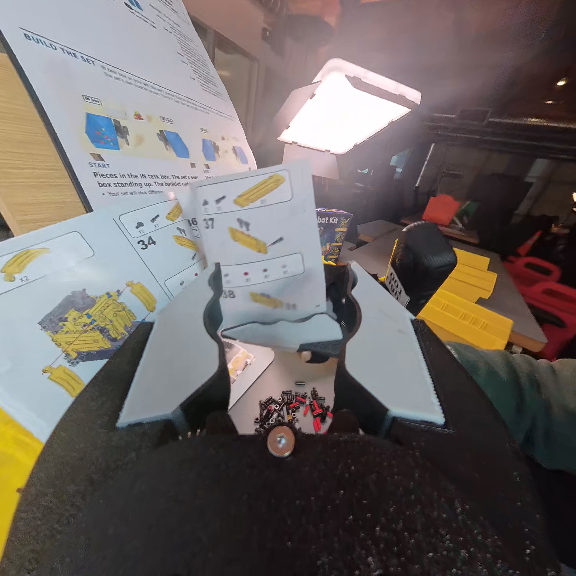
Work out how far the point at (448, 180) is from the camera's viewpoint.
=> Approx. 447.6 cm
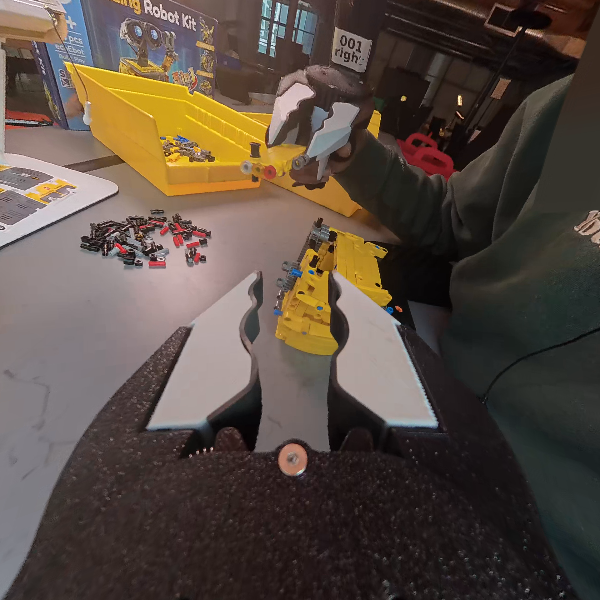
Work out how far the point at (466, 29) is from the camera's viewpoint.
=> Approx. 396.5 cm
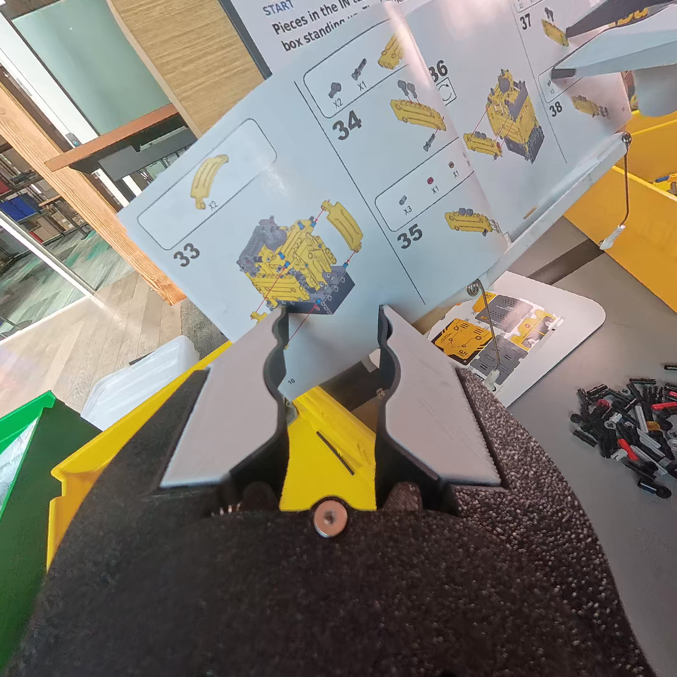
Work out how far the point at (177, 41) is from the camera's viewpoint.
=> Approx. 11.3 cm
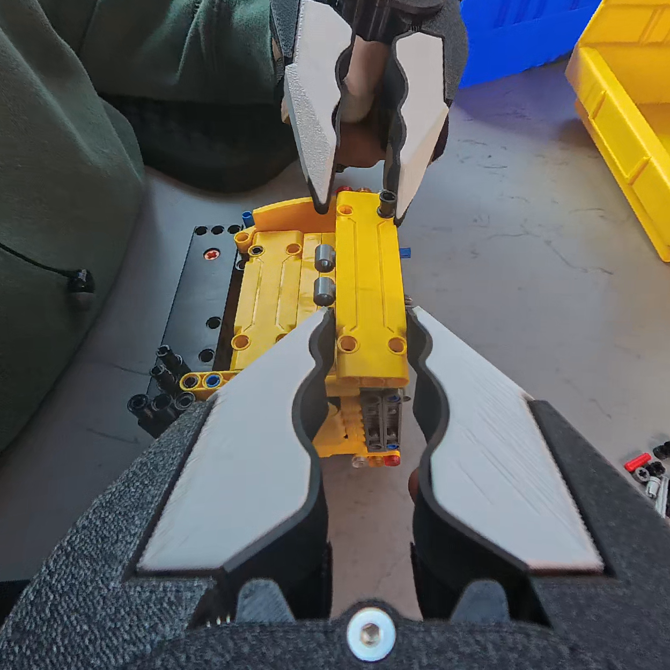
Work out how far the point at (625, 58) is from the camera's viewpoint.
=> Approx. 36.0 cm
